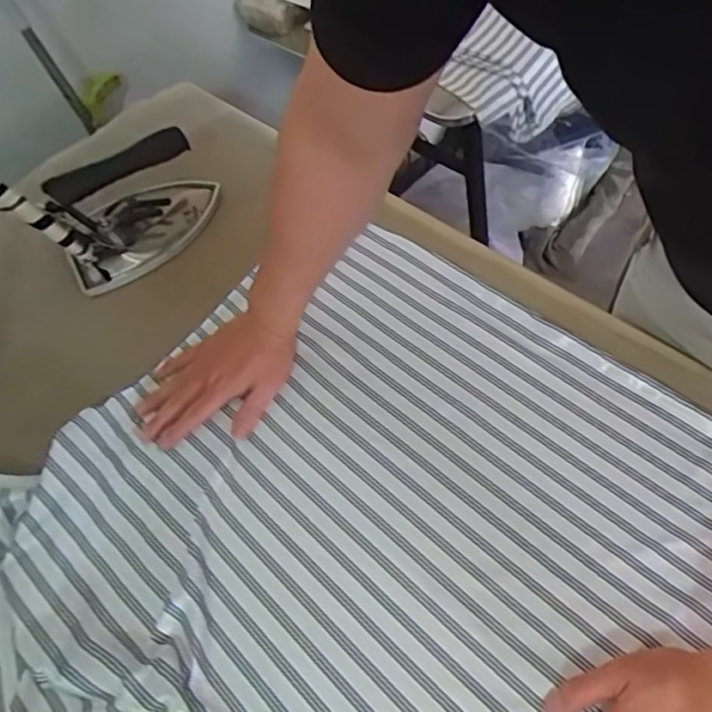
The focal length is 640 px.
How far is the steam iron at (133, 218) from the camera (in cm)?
76.3
